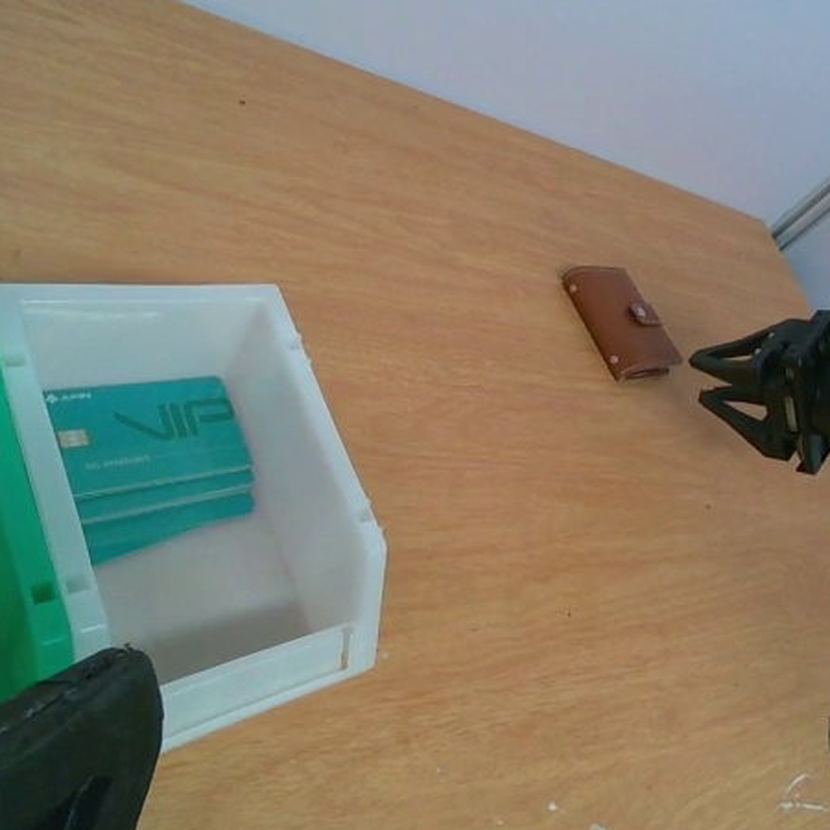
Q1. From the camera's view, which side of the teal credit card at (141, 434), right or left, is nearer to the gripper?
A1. right

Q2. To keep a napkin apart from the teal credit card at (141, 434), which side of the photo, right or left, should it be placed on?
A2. right

